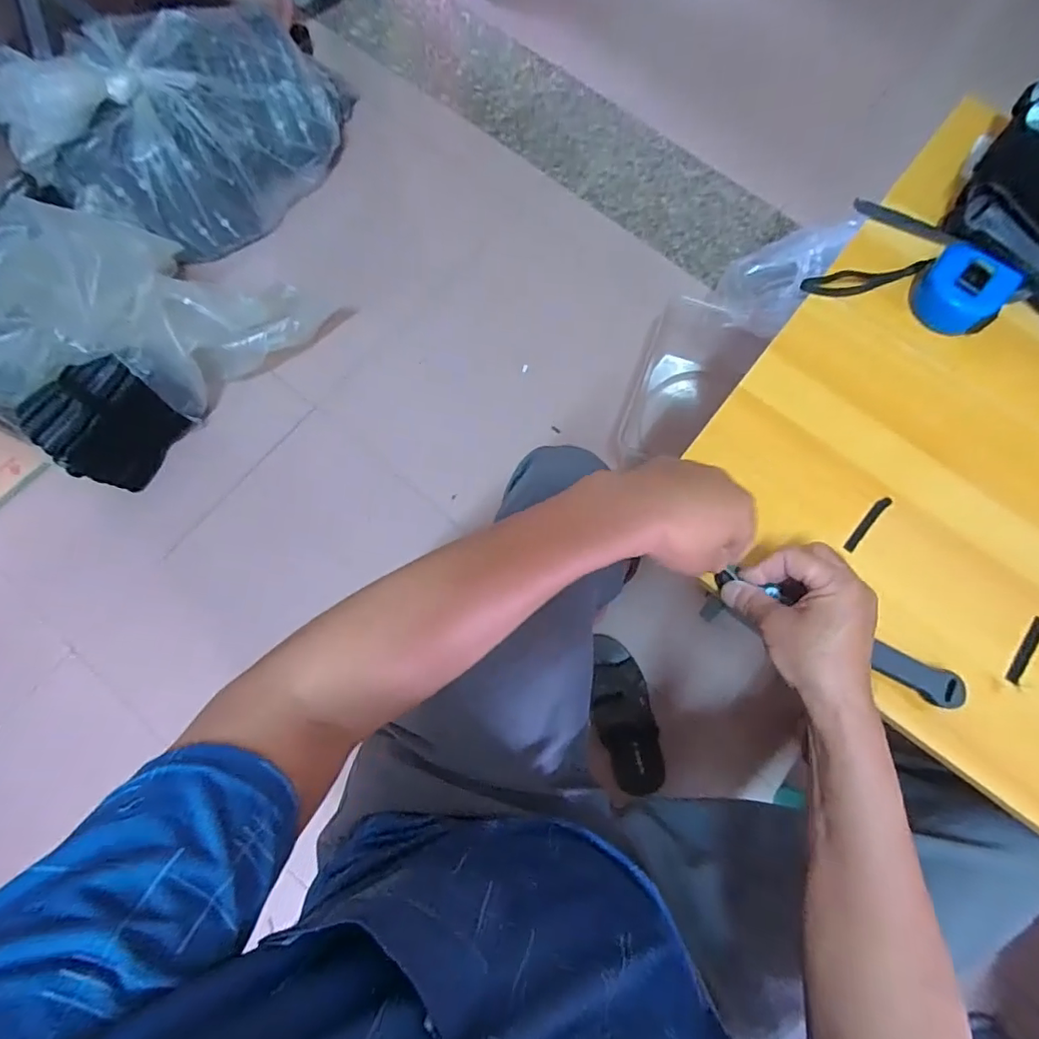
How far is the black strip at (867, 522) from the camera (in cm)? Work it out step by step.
Opposite edges: (888, 497), (844, 551)
True size ~ 5.9 cm
Size in the image = sqrt((888 - 844)**2 + (551 - 497)**2) = 70 px
Focal length ~ 530 px
Depth = focal length * true size / size in the image = 530 * 5.9 / 70 = 44.7 cm
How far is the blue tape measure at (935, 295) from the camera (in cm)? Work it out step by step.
Opposite edges: (803, 289), (1023, 281)
True size ~ 20.0 cm
Size in the image = sqrt((1023 - 803)**2 + (289 - 281)**2) = 220 px
Depth = focal length * true size / size in the image = 530 * 20.0 / 220 = 48.2 cm
